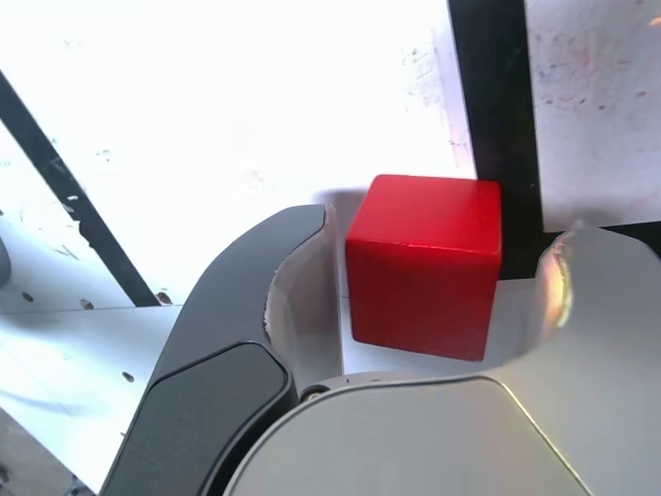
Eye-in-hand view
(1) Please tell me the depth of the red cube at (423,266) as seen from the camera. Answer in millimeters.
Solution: Approximately 110 millimeters
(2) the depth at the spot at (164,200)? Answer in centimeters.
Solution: Approximately 17.9 centimeters
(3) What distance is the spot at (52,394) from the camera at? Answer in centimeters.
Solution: Approximately 34.7 centimeters
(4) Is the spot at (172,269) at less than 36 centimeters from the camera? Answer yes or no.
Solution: Yes
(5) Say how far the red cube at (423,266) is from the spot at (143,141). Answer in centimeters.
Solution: Approximately 12.2 centimeters
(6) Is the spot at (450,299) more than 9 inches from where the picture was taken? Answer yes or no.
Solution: No
